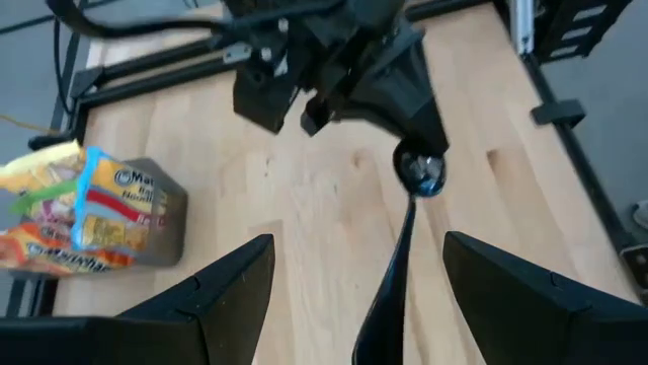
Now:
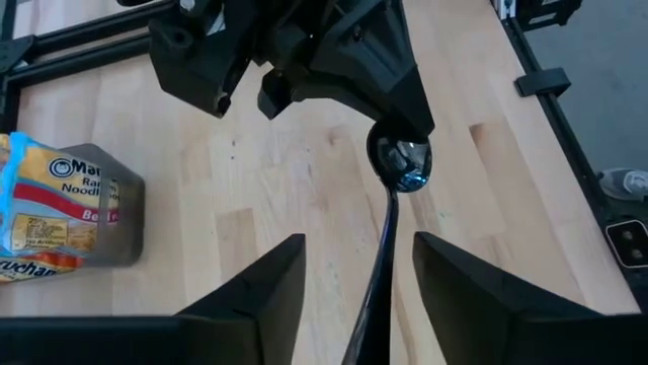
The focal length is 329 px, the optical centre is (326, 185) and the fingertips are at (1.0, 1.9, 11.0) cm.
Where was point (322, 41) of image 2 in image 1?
[361, 79]
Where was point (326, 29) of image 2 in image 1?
[364, 70]
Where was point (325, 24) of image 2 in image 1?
[362, 65]
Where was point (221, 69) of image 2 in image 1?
[284, 99]
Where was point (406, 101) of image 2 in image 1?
[425, 125]
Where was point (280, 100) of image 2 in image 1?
[320, 121]
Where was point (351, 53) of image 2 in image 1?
[382, 87]
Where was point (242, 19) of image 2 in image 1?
[300, 62]
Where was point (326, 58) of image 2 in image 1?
[362, 91]
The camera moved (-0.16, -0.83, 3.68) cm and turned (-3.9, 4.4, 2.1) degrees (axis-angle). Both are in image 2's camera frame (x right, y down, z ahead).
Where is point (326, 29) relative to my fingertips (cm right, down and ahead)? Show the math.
In image 1: (364, 70)
Lens distortion: small
Corrected for the turn = (364, 70) rotated by (3.9, -4.4, -2.1) degrees = (335, 44)
Disparity in y = 44 - 29 = 15 px
Pixels from centre = 44 - 185 = -141 px
Depth = (focal length * move down - pixels from centre * move ahead) / disparity = (329 * (-0.83) - (-141) * 3.68) / 15 = (-273.07 - (-518.88)) / 15 = 245.81 / 15 = 16.4 cm
Right of the camera = (x - centre x) * depth / focal length = (326 - 326) * 16.4 / 329 = 0.0 cm
Down from the camera = (y - centre y) * depth / focal length = (29 - 185) * 16.4 / 329 = -7.8 cm
From the fingertips = (right, down, depth) - fingertips = (0.0, -7.8, 16.4) - (1.0, 1.9, 11.0) = (-1.0, -9.7, 5.4) cm
Between the fingers? no
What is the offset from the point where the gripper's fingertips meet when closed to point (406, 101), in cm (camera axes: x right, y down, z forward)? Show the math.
In image 1: (425, 125)
Lens distortion: small
Corrected for the turn = (425, 125) rotated by (3.9, -4.4, -2.1) degrees = (397, 100)
Disparity in x = 397 - 406 = -9 px, too small to triangulate
Depth by eye: about 17.4 cm
Right of the camera = (x - centre x) * depth / focal length = (406 - 326) * 17.4 / 329 = 4.2 cm
Down from the camera = (y - centre y) * depth / focal length = (101 - 185) * 17.4 / 329 = -4.4 cm
From the fingertips = (right, down, depth) - fingertips = (4.2, -4.4, 17.4) - (1.0, 1.9, 11.0) = (3.2, -6.3, 6.4) cm
Between the fingers? no
